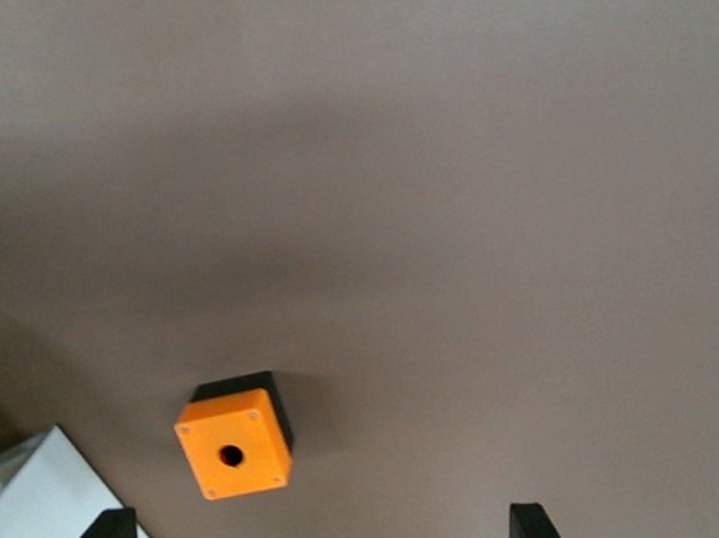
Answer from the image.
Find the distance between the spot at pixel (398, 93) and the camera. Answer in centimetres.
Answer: Close to 47.1 centimetres.
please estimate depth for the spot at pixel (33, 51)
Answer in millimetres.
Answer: About 470 millimetres.
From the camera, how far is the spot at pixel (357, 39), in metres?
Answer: I'd say 0.459 metres.
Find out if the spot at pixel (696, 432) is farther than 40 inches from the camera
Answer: no
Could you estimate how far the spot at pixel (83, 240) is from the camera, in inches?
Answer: The depth is 20.5 inches.
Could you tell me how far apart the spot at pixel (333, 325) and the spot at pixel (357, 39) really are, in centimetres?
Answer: roughly 22.9 centimetres
